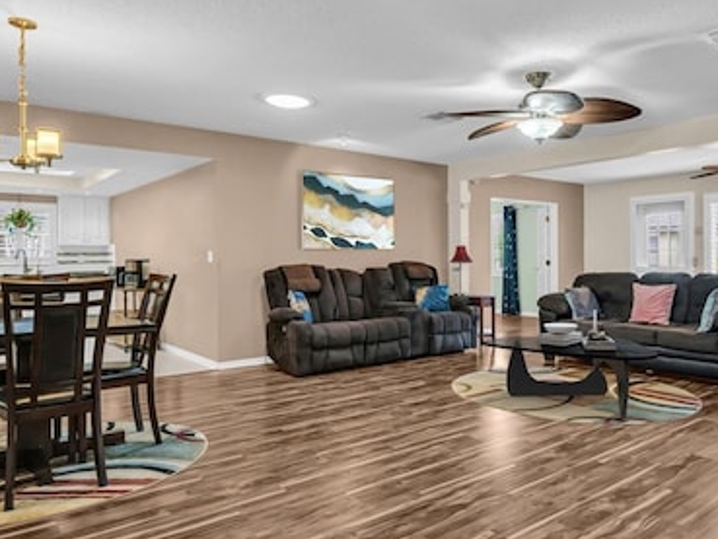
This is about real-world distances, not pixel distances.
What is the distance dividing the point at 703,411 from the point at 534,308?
6616 millimetres

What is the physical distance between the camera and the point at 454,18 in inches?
127

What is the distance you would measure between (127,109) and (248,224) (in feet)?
5.34

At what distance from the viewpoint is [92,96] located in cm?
527

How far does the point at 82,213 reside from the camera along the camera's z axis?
10.3 meters

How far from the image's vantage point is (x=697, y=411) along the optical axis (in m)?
3.94

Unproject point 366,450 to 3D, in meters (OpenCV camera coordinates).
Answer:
(0.06, 1.08, 3.53)

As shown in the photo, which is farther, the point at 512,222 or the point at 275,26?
the point at 512,222

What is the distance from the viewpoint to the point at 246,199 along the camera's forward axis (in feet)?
22.0

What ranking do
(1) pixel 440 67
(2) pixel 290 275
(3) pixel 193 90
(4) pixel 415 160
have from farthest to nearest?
(4) pixel 415 160 > (2) pixel 290 275 > (3) pixel 193 90 > (1) pixel 440 67

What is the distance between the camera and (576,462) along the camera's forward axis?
122 inches

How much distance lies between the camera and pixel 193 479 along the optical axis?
324 centimetres

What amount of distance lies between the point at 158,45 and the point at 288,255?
3336mm

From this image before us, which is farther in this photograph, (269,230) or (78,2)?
(269,230)

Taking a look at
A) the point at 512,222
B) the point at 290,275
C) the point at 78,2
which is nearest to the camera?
the point at 78,2

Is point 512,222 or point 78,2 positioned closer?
point 78,2

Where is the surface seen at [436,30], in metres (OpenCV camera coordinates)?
(0.47, -1.40, 3.41)

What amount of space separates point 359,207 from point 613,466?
16.2 feet

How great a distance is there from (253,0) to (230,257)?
12.4 ft

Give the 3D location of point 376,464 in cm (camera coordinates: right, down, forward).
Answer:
(11, 108, 328)

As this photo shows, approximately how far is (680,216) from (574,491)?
290 inches

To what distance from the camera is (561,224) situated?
10019 mm

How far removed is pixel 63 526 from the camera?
2782mm
